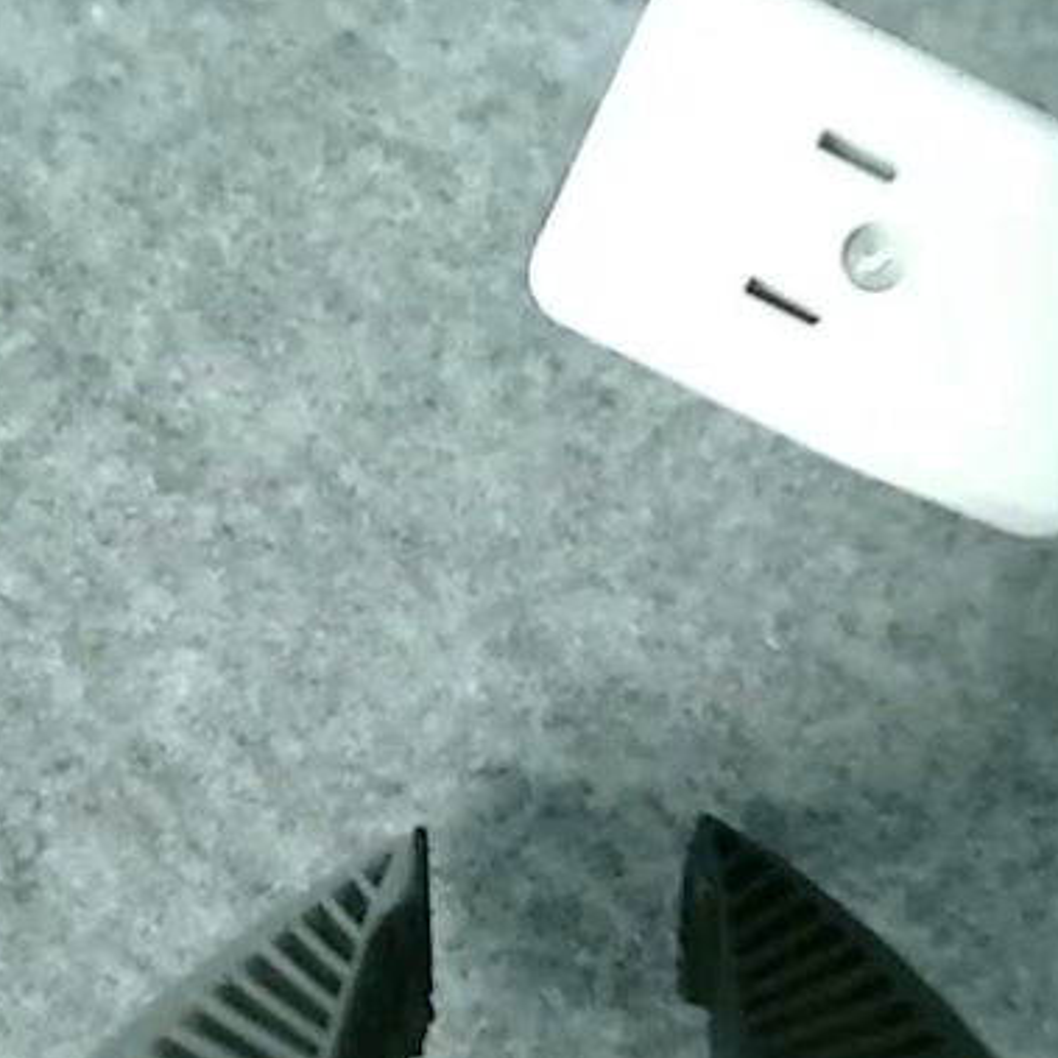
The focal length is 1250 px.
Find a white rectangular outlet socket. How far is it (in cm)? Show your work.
Location: (875, 258)
Edge pixels: (789, 435), (965, 79)
Size in pixels = sqrt((965 - 789)**2 + (435 - 79)**2) = 397 px
True size ~ 2.8 cm
Distance from the camera = focal length * true size / size in pixels = 1250 * 2.8 / 397 = 8.8 cm
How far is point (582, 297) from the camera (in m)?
0.097
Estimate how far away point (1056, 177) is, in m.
0.092
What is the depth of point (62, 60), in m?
0.113
